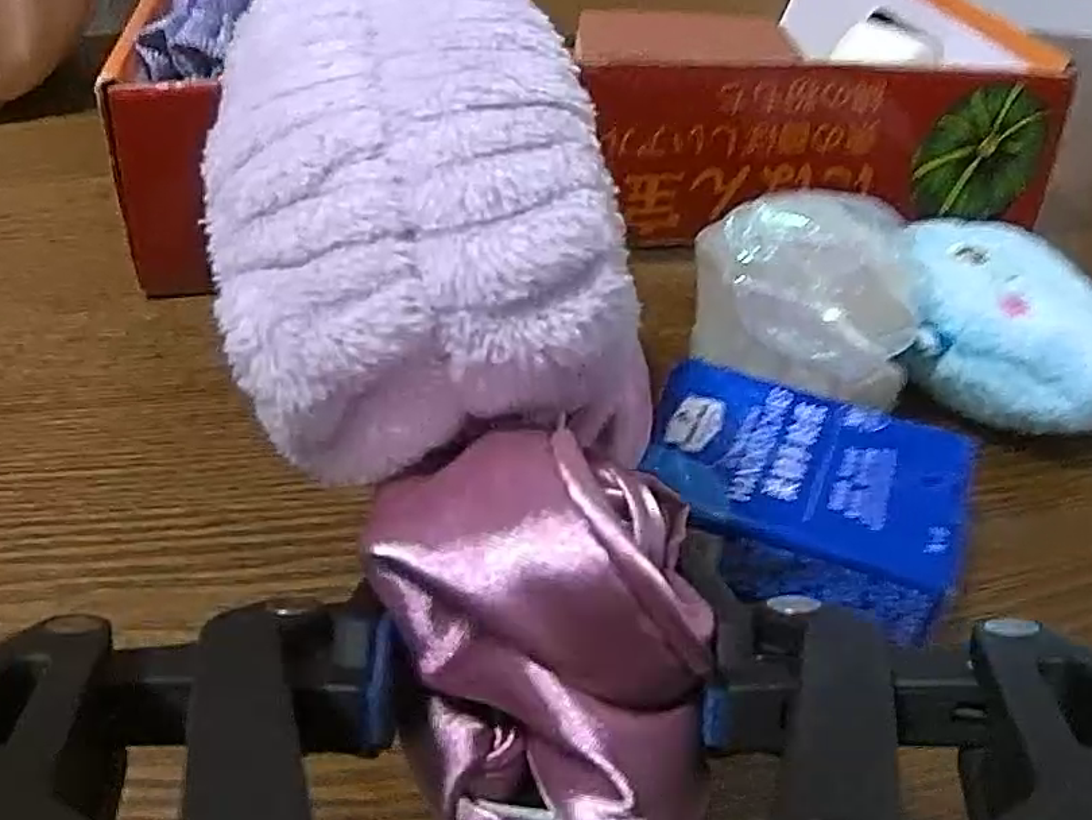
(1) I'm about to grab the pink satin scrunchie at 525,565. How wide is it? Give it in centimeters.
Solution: ~3.6 centimeters
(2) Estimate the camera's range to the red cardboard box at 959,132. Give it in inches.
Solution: ~12.7 inches
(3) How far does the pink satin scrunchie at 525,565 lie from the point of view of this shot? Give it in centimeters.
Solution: ~11.4 centimeters
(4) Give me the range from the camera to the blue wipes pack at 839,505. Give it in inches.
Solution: ~7.8 inches
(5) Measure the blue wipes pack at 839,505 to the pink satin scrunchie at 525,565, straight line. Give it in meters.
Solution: ~0.105 meters
